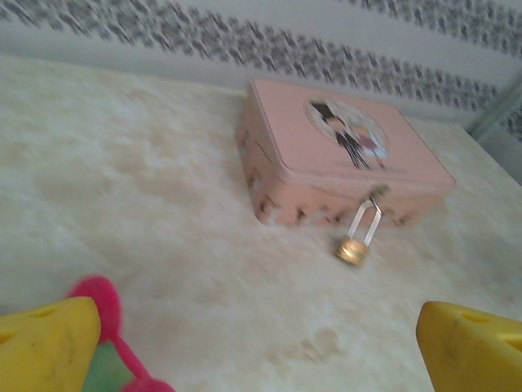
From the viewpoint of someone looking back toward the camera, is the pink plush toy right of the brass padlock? yes
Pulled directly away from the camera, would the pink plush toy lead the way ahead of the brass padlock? no
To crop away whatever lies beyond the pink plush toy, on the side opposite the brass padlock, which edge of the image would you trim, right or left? left
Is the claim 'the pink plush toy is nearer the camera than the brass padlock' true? yes
